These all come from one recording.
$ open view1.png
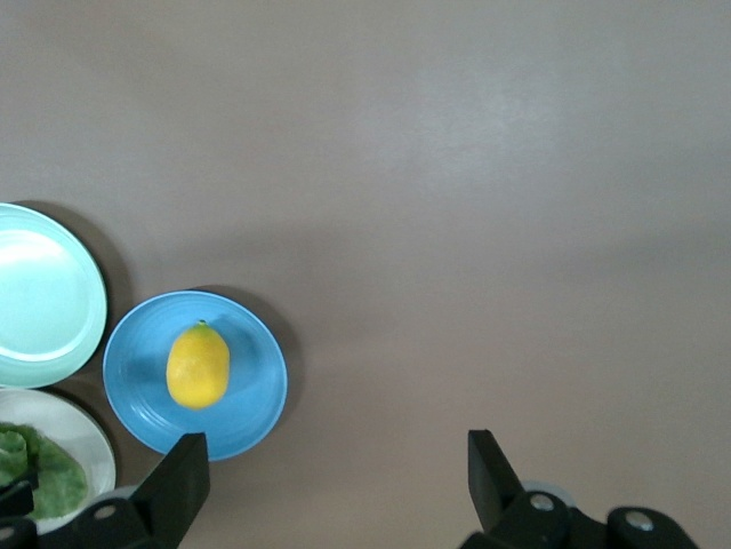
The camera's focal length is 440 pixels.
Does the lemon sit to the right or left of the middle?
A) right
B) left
B
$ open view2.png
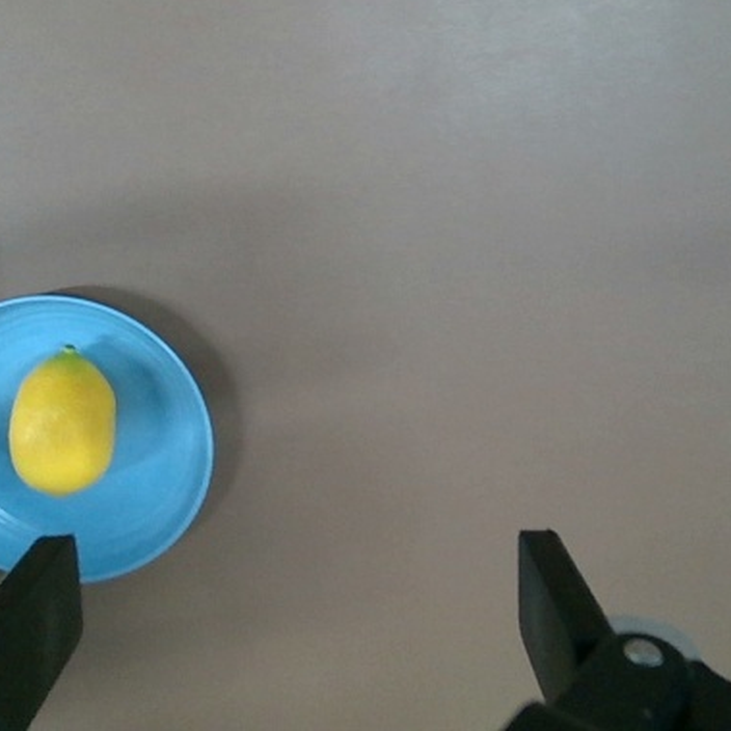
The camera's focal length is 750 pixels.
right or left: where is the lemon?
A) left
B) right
A
